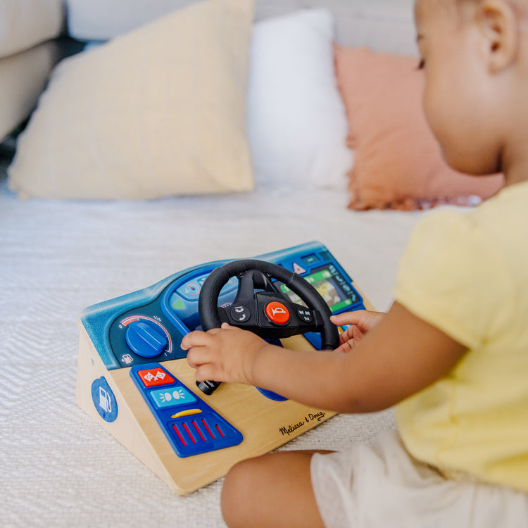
The wooden dashboard toy at (x=165, y=379) lies at a distance from the blue round dial at (x=146, y=338) of about 7 cm.
Measured from the camera, the coral pink pillow at (x=396, y=138) is 185 cm away.
The depth gap between the surface at (x=63, y=265) and the farther white pillow at (x=296, y=103) is 38 cm.
Seen from the camera, the wooden dashboard toy lies at a depth of 112 cm.
